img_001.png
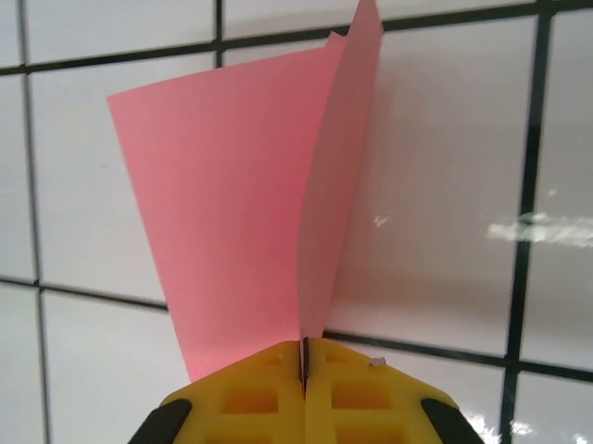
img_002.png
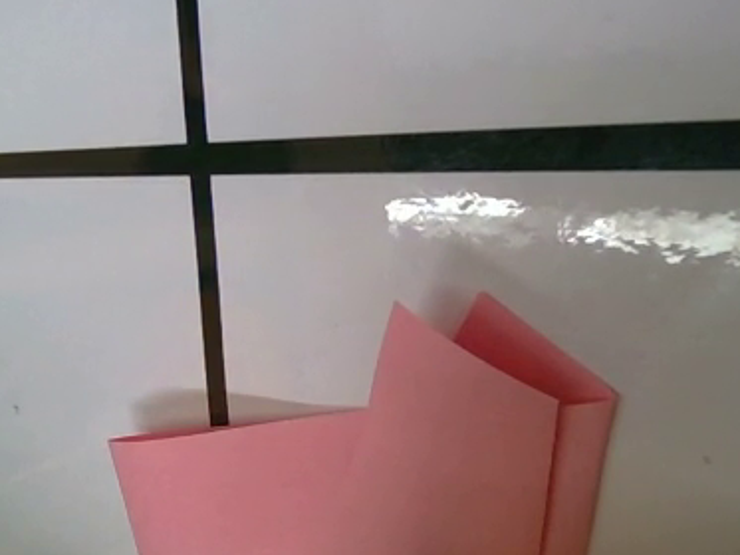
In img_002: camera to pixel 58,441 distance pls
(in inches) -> 5.3 inches.
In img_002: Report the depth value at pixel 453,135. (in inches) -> 3.1 inches.
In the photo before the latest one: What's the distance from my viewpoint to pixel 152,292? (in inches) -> 5.9 inches.
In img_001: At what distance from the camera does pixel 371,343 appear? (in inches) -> 4.8 inches.
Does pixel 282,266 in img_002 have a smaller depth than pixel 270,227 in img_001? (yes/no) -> Yes.
